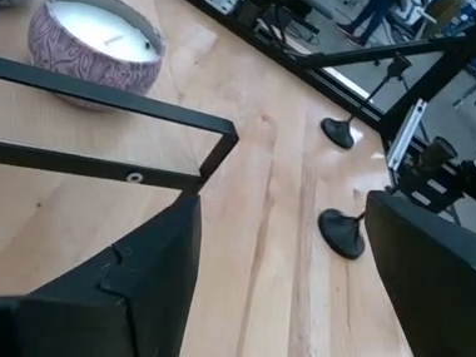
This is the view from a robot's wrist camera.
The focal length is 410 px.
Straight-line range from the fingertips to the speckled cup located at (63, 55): 11.9 cm.
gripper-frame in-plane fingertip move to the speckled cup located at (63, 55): Left by 8.7 cm / up by 2.9 cm.
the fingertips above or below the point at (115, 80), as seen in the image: Below.
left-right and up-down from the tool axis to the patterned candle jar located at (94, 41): Left by 7.9 cm / up by 3.3 cm.
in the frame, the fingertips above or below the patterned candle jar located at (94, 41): Below.
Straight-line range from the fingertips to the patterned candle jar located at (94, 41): 12.5 cm.
